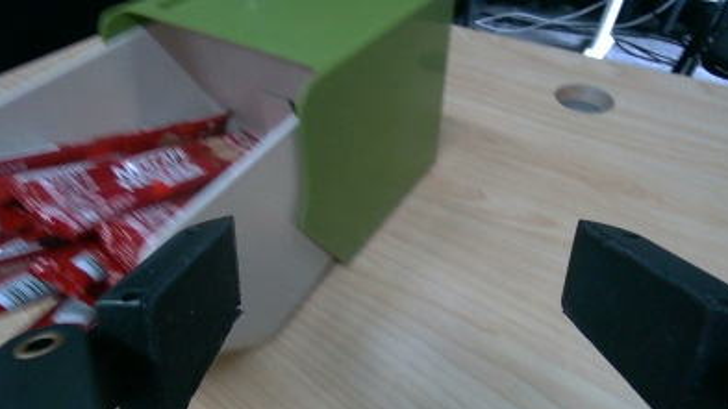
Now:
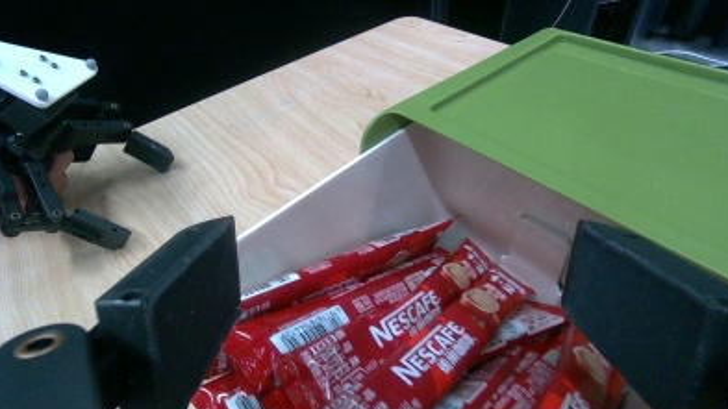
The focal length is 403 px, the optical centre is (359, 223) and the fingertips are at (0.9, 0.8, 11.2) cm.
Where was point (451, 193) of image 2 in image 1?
[216, 89]
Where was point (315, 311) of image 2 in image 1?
[68, 166]
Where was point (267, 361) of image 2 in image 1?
[6, 188]
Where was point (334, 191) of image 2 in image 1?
[83, 78]
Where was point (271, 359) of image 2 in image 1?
[10, 187]
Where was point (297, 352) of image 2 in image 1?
[35, 180]
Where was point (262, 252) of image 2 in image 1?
[19, 130]
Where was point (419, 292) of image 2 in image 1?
[168, 150]
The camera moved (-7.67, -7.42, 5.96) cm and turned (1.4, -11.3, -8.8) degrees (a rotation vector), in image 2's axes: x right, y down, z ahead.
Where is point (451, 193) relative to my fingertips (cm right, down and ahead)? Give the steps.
Same point in image 1: (216, 89)
Lens distortion: small
Without the rotation = (216, 89) rotated by (-1.4, 11.3, 8.8) degrees = (321, 92)
Shift in x = 321 - 451 = -130 px
Pixels from centre = 321 - 359 = -38 px
Depth = (focal length · move right - pixels from centre · move ahead) / shift = (403 · (-7.67) - (-38) · 5.96) / (-130) = (-3091.01 - (-226.48)) / (-130) = -2864.53 / (-130) = 22.0 cm
Right of the camera = (x - centre x) · depth / focal length = (451 - 359) · 22.0 / 403 = 5.0 cm
Down from the camera = (y - centre y) · depth / focal length = (193 - 223) · 22.0 / 403 = -1.6 cm
Offset = (right, down, depth) - fingertips = (5.0, -1.6, 22.0) - (0.9, 0.8, 11.2) = (4.1, -2.4, 10.8) cm
Is that point where the fingertips would close? no
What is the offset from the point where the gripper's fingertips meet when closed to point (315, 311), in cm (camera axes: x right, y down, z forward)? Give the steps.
Same point in image 1: (68, 166)
Lens distortion: small
Without the rotation = (68, 166) rotated by (-1.4, 11.3, 8.8) degrees = (185, 148)
Shift in y = 148 - 311 = -163 px
Pixels from centre = 148 - 223 = -75 px
Depth = (focal length · move down - pixels from centre · move ahead) / shift = (403 · (-7.42) - (-75) · 5.96) / (-163) = (-2990.26 - (-447)) / (-163) = -2543.26 / (-163) = 15.6 cm
Right of the camera = (x - centre x) · depth / focal length = (315 - 359) · 15.6 / 403 = -1.7 cm
Down from the camera = (y - centre y) · depth / focal length = (311 - 223) · 15.6 / 403 = 3.4 cm
Offset = (right, down, depth) - fingertips = (-1.7, 3.4, 15.6) - (0.9, 0.8, 11.2) = (-2.6, 2.6, 4.4) cm
Is that point where the fingertips would close? no
